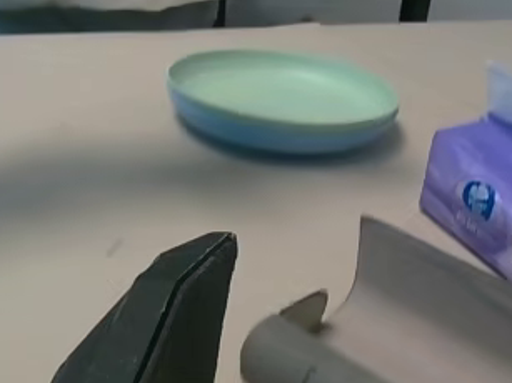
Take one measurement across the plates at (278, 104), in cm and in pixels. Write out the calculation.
Real size ≈ 17.2 cm
Endpoints: (169, 93), (396, 116)
Size in pixels = √((396 − 169)² + (116 − 93)²) = 228 px
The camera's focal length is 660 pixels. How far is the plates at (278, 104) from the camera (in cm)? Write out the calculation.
Distance = focal length × real size ÷ size in pixels = 660 × 17.2 ÷ 228 = 49.8 cm
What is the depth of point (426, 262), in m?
0.300
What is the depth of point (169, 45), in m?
0.690
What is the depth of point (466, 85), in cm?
71.5
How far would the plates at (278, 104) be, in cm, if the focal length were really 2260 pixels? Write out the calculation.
Distance = focal length × real size ÷ size in pixels = 2260 × 17.2 ÷ 228 = 170.5 cm
